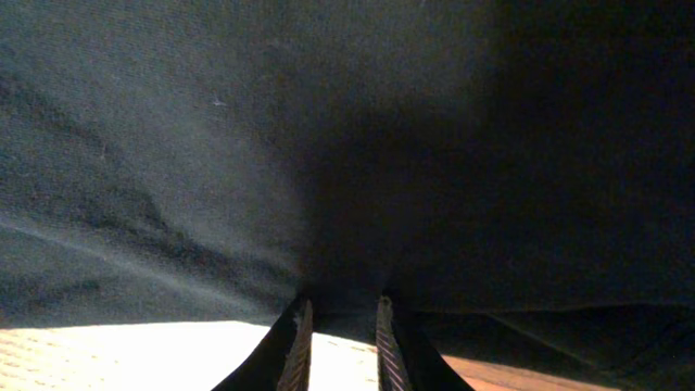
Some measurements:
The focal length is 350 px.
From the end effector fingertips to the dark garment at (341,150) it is 4.7 centimeters.
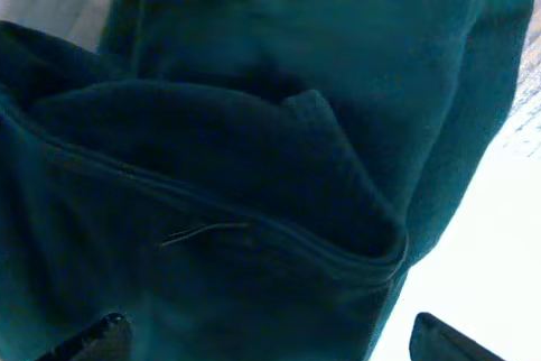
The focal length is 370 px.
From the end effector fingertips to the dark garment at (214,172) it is 4.6 centimeters.
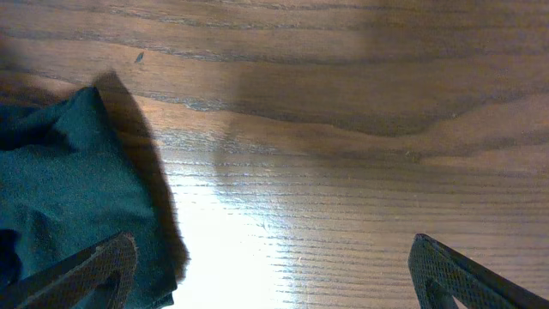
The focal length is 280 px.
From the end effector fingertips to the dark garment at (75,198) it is 11.6 centimeters.
